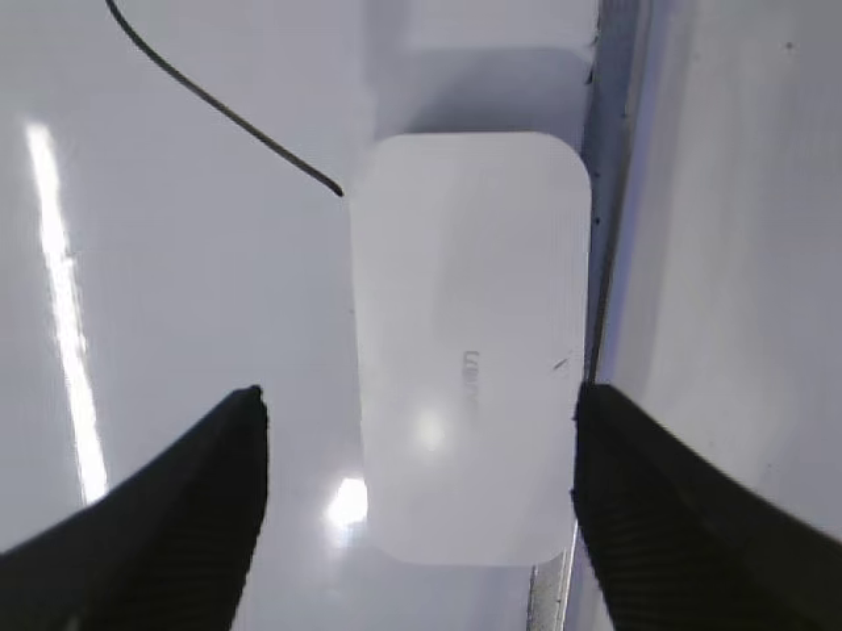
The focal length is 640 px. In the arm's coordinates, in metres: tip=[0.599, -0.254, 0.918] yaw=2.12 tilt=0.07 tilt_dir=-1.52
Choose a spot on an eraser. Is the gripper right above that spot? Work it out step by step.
Eraser: pixel (467, 345)
Going straight down, the gripper lands at: (427, 301)
Gap right in the image ≈ 0.012 m
Gap up in the image ≈ -0.012 m
Image right, in the arm's axes = (cos(yaw), sin(yaw)) = (cos(2.12), sin(2.12)) = (-0.522, 0.853)
Image up, in the arm's axes = (-sin(yaw), cos(yaw)) = (-0.853, -0.522)
Move = gap right × image right + gap up × image up = 0.012 × (-0.522, 0.853) + (-0.012) × (-0.853, -0.522) = (0.004, 0.017) m
New position = tip + move = (0.599, -0.254) + (0.004, 0.017) = (0.603, -0.237) m
Length of the move = √(0.004² + 0.017²) = 0.017 m
Lined up (within 0.02 m)? 0.017 < 0.02, so yes
